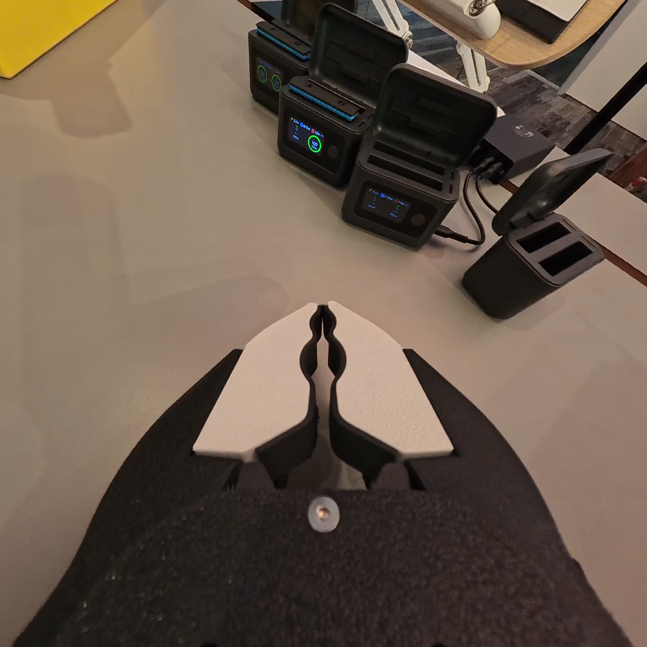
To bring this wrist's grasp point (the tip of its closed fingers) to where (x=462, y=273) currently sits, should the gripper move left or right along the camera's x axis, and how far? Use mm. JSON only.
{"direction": "right", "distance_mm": 115}

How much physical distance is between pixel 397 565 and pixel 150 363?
0.148m

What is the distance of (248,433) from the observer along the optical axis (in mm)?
68

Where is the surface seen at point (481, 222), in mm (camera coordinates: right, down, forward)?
(147, -94, 253)

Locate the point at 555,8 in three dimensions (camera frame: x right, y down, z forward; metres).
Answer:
(0.167, -0.226, 0.195)

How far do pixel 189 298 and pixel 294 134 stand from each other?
6.41 inches

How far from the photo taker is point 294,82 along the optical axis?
205 mm

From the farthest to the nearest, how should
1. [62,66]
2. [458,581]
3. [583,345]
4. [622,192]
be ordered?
[622,192]
[62,66]
[583,345]
[458,581]

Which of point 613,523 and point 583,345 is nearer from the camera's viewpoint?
point 613,523

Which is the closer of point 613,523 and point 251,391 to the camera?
point 251,391

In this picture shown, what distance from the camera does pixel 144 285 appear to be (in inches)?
6.52

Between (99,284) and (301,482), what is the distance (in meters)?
0.160

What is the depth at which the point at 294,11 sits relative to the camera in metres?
0.259

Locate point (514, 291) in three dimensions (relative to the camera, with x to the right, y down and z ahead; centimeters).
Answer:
(12.9, -2.1, 18.4)

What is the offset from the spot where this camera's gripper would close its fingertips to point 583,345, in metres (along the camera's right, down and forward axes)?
(0.204, 0.026, 0.070)

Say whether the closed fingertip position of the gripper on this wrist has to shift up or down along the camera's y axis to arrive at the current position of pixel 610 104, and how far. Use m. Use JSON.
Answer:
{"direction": "up", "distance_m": 0.761}

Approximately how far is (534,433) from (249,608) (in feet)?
0.644

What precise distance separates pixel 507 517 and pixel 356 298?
5.95 inches

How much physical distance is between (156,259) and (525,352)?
0.264m

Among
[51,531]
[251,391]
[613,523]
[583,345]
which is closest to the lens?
[251,391]

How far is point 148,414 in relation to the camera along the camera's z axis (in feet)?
0.442

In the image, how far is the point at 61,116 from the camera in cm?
21.8

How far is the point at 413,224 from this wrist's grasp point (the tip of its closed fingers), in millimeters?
113

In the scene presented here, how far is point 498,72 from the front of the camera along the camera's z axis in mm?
2541

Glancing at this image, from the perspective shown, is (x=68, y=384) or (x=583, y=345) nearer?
(x=68, y=384)

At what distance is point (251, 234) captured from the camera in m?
0.200

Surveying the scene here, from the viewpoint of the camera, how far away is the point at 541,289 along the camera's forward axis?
0.170m
